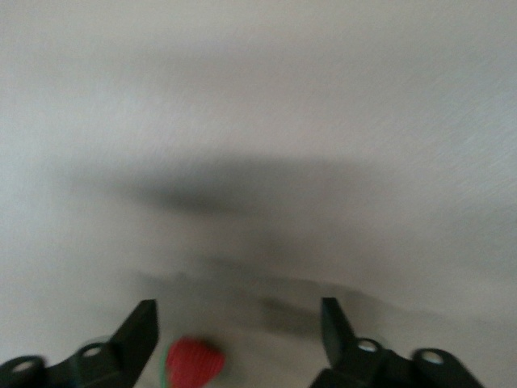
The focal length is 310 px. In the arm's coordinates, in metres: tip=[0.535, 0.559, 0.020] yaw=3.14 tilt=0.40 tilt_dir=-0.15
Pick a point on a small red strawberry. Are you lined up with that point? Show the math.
Small red strawberry: at (192, 363)
Going straight down, the gripper lands at: (254, 296)
Error right in the image ≈ -0.032 m
Error up in the image ≈ -0.038 m
Image right, in the arm's axes = (cos(yaw), sin(yaw)) = (cos(3.14), sin(3.14)) = (-1.000, 0.002)
Image up, in the arm's axes = (-sin(yaw), cos(yaw)) = (-0.002, -1.000)
Move = error right * image right + error up * image up = -0.032 * (-1.000, 0.002) + (-0.038) * (-0.002, -1.000) = (0.032, 0.038) m
New position = tip + move = (0.535, 0.559) + (0.032, 0.038) = (0.567, 0.597) m
Distance to move = sqrt(0.032^2 + 0.038^2) = 0.050 m
Lined up (within 0.02 m)? 0.050 >= 0.02, so no
